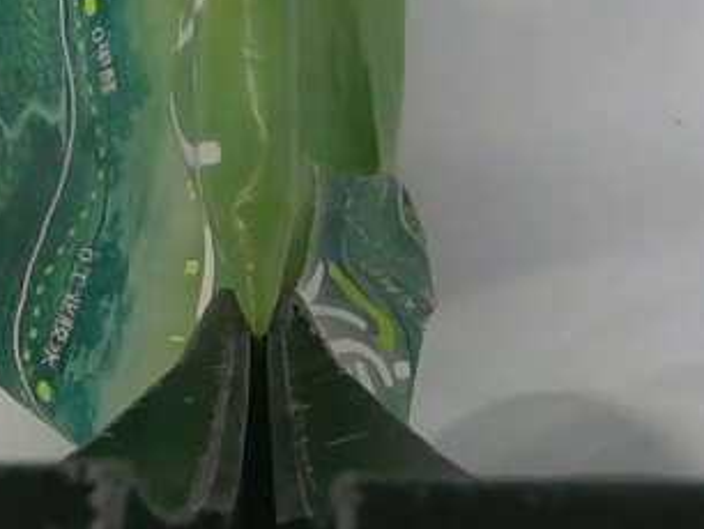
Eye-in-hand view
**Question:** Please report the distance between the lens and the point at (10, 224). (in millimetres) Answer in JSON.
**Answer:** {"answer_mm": 213}

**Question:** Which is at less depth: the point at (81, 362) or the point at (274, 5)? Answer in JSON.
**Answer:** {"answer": "point at (274, 5)"}

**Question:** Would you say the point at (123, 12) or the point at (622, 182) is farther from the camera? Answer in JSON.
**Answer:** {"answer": "point at (622, 182)"}

